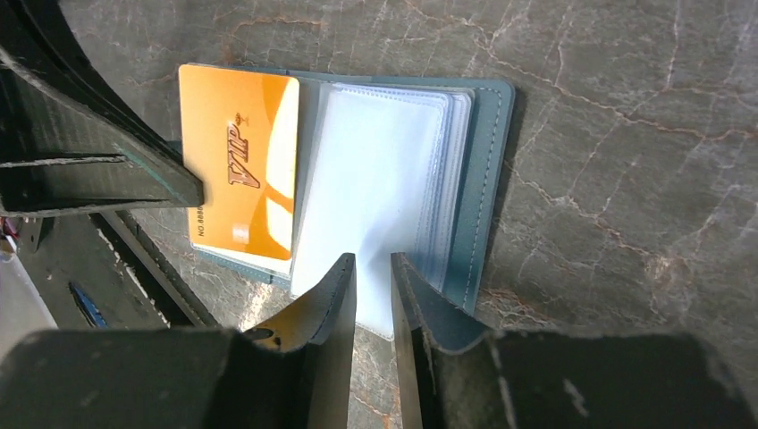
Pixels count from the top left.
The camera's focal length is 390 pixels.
From the camera, how far is the orange credit card? Roughly is fine. Say it as you would aloud. seventeen centimetres
